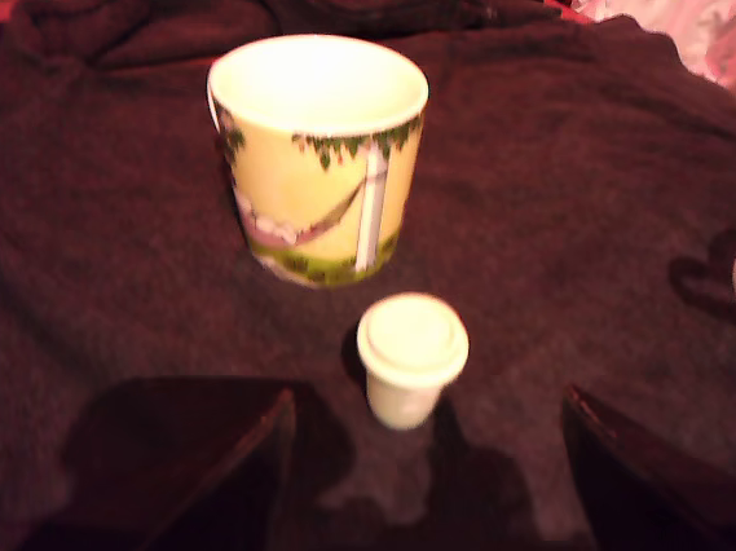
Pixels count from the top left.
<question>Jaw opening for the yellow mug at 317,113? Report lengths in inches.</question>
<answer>Maybe 2.9 inches.</answer>
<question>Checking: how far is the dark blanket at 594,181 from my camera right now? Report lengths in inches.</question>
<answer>Its depth is about 12.8 inches.</answer>
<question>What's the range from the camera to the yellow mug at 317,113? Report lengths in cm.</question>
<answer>26.6 centimetres or so.</answer>
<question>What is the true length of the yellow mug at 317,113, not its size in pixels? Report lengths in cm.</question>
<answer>10.6 centimetres end to end.</answer>
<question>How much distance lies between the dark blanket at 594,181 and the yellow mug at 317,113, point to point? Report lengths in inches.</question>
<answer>Straight line: 6.3 inches.</answer>
